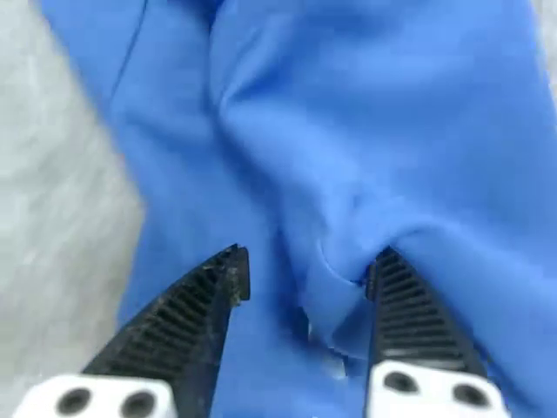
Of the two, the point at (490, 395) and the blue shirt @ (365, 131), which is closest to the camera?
The point at (490, 395) is closer to the camera.
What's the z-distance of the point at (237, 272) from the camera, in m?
I'd estimate 0.122 metres.
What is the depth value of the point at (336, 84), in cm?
Estimated at 13.1 centimetres.
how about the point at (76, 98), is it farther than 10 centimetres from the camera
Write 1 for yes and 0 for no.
1
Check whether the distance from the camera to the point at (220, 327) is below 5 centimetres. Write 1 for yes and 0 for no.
0
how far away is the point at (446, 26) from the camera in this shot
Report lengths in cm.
The point at (446, 26) sits about 12.4 centimetres away.
